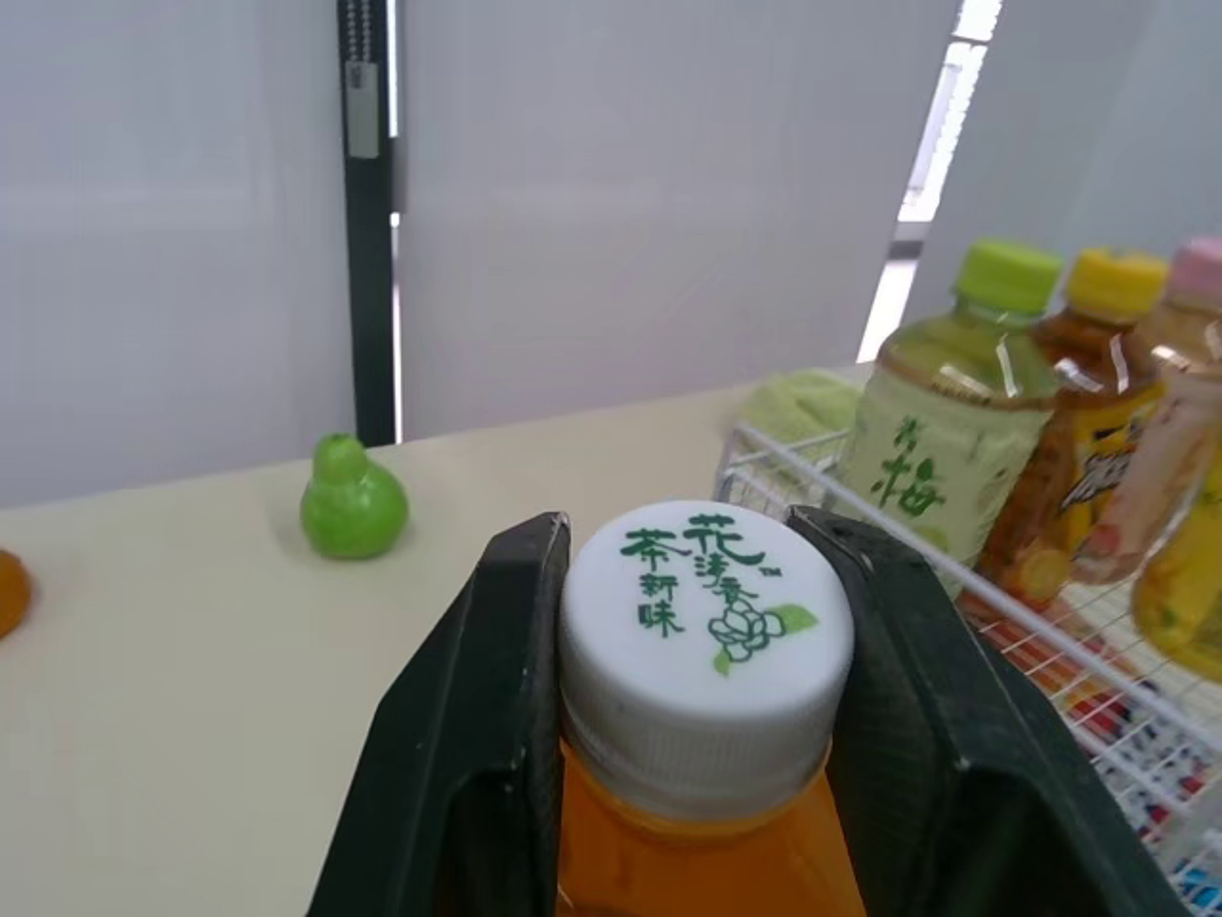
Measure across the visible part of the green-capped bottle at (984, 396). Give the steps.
Physical size: about 6.0 cm
Opposite edges: (882, 345), (1041, 425)
Apparent size = sqrt((1041 - 882)^2 + (425 - 345)^2) = 178 px
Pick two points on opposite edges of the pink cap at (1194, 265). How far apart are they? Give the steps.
Physical size: about 2.2 cm
Opposite edges: (1194, 239), (1194, 297)
Apparent size = 297 - 239 = 58 px
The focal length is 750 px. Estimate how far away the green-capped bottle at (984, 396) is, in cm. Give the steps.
Distance = focal length * physical size / apparent size = 750 * 6.0 / 178 = 25.3 cm
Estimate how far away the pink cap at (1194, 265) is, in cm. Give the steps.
Distance = focal length * physical size / apparent size = 750 * 2.2 / 58 = 28.4 cm
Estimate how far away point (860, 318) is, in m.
1.071
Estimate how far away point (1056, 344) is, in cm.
27.5
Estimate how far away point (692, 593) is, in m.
0.078
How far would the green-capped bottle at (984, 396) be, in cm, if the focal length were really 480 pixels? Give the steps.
Distance = focal length * physical size / apparent size = 480 * 6.0 / 178 = 16.2 cm
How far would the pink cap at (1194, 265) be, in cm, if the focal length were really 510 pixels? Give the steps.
Distance = focal length * physical size / apparent size = 510 * 2.2 / 58 = 19.3 cm
